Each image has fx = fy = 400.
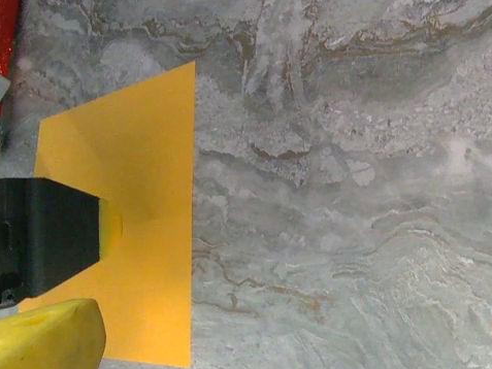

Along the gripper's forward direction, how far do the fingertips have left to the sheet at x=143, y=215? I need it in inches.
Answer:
Approx. 6.6 inches.
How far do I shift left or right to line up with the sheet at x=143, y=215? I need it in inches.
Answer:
About 4.1 inches to the left, I think.
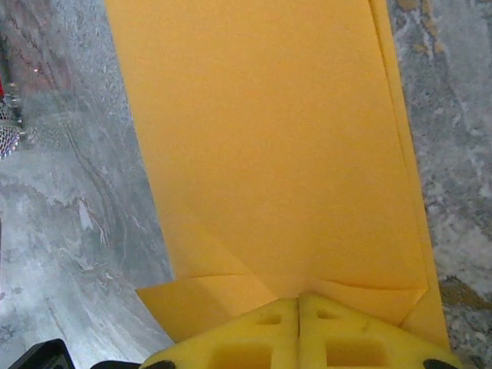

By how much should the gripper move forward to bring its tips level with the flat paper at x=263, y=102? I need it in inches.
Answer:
The flat paper at x=263, y=102 is 0.8 inches ahead.
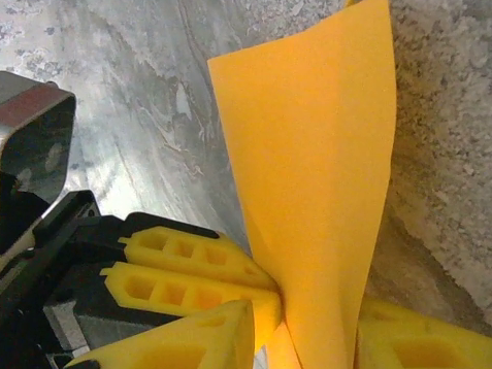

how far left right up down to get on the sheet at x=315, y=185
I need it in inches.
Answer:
Needs 0.2 inches to the right and 0.6 inches up to point at the sheet at x=315, y=185.
